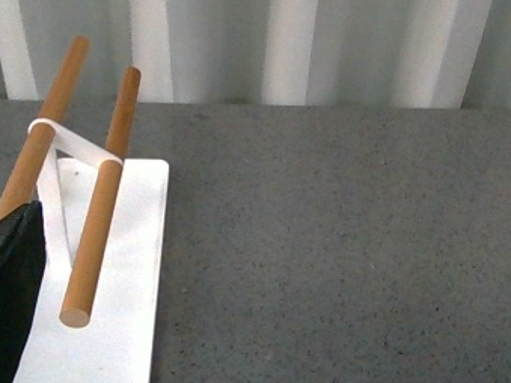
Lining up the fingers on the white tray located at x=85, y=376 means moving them 10.2 cm to the left and 27.8 cm down.
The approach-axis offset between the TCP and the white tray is 17.0 cm.
